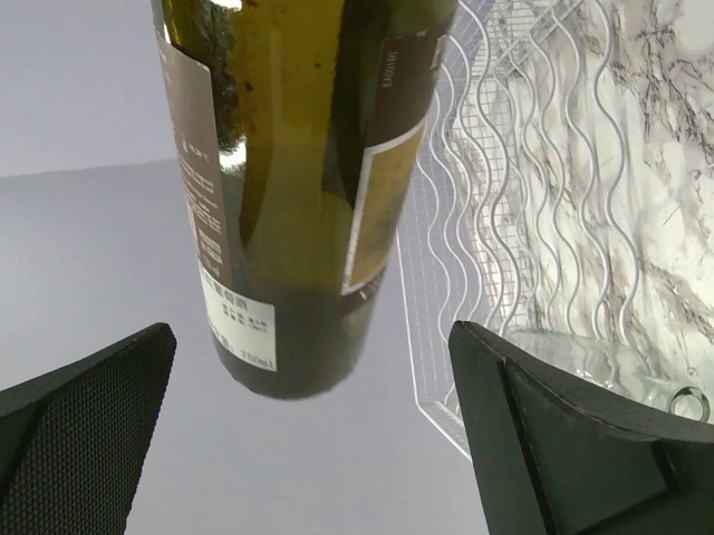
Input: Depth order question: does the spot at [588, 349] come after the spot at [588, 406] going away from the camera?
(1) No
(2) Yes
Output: (2) Yes
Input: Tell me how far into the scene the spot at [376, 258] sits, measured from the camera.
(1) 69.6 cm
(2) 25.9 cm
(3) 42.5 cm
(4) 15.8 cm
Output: (4) 15.8 cm
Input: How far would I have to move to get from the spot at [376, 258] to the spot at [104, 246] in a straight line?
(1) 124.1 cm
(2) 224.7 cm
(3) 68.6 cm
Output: (3) 68.6 cm
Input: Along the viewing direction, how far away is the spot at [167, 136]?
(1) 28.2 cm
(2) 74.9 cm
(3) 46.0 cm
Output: (2) 74.9 cm
